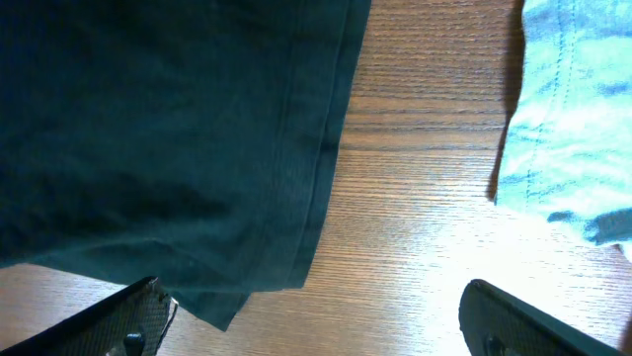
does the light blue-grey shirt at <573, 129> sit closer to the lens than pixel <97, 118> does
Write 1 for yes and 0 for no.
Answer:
1
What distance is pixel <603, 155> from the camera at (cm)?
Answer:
16 cm
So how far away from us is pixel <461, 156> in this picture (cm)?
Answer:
17 cm
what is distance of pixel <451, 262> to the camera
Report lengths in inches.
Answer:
8 in
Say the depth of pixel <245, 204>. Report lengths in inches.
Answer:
7 in
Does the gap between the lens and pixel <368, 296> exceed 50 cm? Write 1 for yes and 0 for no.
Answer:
0
